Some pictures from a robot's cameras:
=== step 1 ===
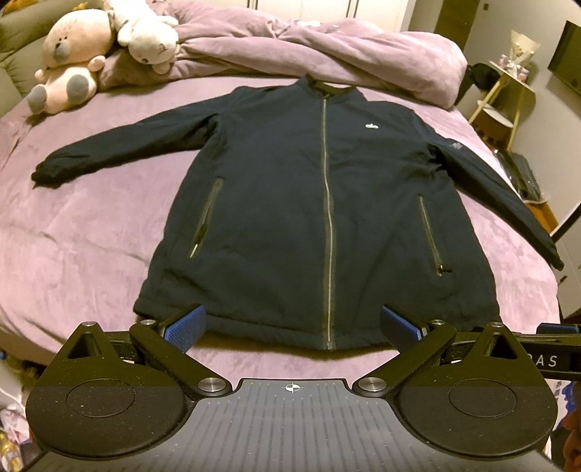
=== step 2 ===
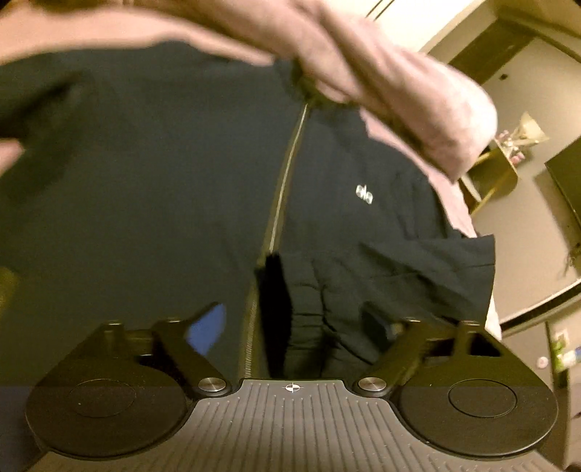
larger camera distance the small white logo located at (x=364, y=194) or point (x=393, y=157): Point (x=393, y=157)
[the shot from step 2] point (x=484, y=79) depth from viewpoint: 80 inches
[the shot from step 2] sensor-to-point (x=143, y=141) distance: 7 inches
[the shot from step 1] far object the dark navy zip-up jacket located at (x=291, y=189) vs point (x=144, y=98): Point (x=144, y=98)
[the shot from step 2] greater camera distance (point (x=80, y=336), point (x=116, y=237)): Point (x=116, y=237)
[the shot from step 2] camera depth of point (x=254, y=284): 7 inches
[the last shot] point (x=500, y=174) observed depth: 66 inches
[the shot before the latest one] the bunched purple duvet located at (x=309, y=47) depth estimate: 28 inches
